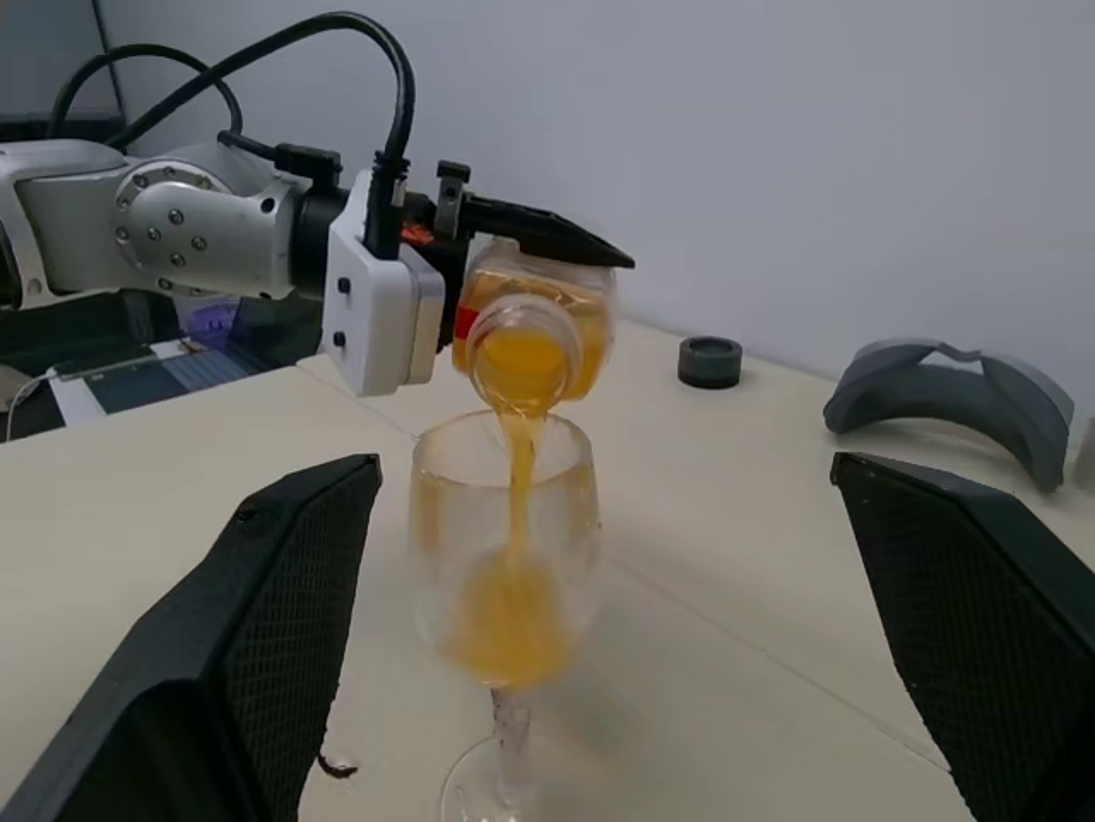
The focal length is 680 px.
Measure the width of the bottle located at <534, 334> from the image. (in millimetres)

56

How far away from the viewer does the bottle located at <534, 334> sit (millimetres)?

225

